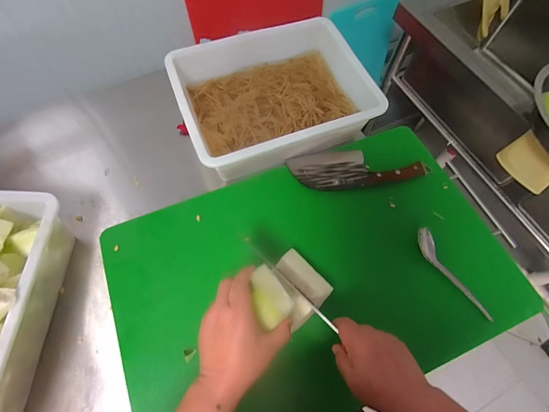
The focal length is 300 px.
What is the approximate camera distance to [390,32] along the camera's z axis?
1.23 m

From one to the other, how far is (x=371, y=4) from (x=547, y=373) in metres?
1.64

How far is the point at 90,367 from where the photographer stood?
46.2 centimetres

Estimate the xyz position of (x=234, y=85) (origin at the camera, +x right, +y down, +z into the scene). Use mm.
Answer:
(-86, -260, 658)

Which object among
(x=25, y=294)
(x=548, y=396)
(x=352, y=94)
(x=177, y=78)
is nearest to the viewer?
(x=25, y=294)

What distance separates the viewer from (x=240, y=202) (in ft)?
1.85

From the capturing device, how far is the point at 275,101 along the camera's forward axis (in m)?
0.63

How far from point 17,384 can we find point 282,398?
0.38m

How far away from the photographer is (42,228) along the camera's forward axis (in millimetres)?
439

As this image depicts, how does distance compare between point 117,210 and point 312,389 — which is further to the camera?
point 117,210

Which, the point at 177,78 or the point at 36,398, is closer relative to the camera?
the point at 36,398

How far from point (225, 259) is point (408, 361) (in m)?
0.31

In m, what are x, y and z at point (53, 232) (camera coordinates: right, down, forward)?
(-0.336, 0.041, 0.464)

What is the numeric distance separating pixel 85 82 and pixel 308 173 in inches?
25.82

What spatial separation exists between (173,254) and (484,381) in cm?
136.6

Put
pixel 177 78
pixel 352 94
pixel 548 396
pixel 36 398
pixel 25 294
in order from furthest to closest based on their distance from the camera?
1. pixel 548 396
2. pixel 352 94
3. pixel 177 78
4. pixel 36 398
5. pixel 25 294

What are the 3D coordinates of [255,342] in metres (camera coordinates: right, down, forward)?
(-0.021, 0.148, 0.331)

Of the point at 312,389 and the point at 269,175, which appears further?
the point at 269,175

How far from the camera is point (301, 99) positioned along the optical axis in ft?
2.08

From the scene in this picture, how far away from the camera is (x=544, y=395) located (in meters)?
1.23

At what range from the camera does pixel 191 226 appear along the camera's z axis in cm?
54.9

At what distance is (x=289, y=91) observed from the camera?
0.65m

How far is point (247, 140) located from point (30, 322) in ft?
1.45
